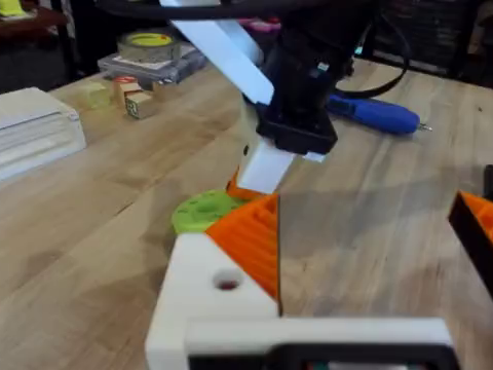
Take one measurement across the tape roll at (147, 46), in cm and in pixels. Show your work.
Physical size ~ 10.8 cm
Edge pixels: (118, 46), (179, 46)
Size in the image = 179 - 118 = 61 px
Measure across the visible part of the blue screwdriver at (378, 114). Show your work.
Physical size ~ 4.5 cm
Edge pixels: (375, 128), (382, 101)
Size in the image = sqrt((382 - 375)**2 + (128 - 101)**2) = 28 px
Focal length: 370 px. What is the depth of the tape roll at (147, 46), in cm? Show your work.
Distance from the camera = focal length * physical size / size in the image = 370 * 10.8 / 61 = 65.5 cm
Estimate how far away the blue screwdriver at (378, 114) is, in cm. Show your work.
Distance from the camera = focal length * physical size / size in the image = 370 * 4.5 / 28 = 59.5 cm
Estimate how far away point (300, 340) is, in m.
0.102
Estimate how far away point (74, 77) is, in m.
2.551
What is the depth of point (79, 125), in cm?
48.4
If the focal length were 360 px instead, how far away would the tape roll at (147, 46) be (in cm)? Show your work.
Distance from the camera = focal length * physical size / size in the image = 360 * 10.8 / 61 = 63.7 cm
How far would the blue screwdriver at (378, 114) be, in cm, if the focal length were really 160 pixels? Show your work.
Distance from the camera = focal length * physical size / size in the image = 160 * 4.5 / 28 = 25.7 cm
